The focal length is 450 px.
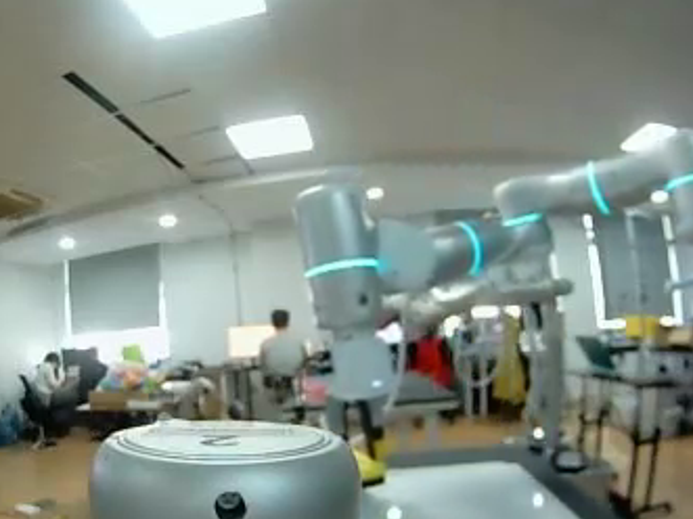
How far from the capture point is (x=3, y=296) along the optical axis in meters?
4.195

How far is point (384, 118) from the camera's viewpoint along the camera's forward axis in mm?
3396

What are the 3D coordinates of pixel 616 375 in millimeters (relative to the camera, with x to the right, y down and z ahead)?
(1448, 487, 1964)

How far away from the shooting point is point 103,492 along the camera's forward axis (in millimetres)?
60

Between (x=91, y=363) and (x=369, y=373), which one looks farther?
(x=91, y=363)

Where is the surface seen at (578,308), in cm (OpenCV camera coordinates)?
(276.1, 40.6, 470.9)

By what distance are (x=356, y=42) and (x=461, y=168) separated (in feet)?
7.278

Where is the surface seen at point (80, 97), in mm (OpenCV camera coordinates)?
(-1550, -1118, 2305)

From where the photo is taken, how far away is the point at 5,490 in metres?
2.202

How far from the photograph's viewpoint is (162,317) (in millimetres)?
4778

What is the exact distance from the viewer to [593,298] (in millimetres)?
4691

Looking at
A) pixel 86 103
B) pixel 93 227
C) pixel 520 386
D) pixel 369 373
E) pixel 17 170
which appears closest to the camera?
pixel 369 373

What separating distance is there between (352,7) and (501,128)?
194.4 cm

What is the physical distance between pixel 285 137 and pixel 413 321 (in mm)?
2152

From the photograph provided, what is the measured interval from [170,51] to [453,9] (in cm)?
155.5

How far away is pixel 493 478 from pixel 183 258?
190.08 inches

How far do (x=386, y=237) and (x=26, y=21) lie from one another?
82.99 inches

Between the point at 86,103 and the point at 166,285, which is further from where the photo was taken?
the point at 166,285

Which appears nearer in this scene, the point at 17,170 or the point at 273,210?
the point at 17,170

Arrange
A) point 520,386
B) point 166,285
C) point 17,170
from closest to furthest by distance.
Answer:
1. point 17,170
2. point 520,386
3. point 166,285

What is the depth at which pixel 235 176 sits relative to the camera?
4152 mm

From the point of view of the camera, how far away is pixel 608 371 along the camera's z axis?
208.8 centimetres

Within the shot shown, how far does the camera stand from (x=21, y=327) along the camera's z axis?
4.353m
